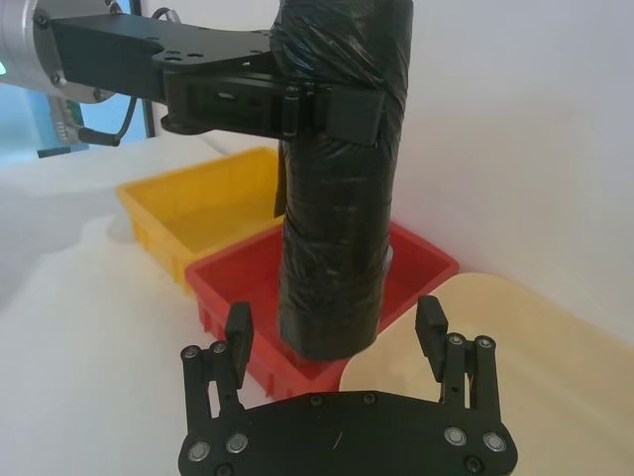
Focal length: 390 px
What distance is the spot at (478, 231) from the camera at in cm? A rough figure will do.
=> 42 cm.
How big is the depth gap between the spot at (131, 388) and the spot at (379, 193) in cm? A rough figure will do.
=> 19 cm.
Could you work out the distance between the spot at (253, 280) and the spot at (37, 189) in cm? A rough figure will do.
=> 37 cm.
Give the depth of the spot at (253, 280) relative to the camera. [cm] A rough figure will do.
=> 44 cm.
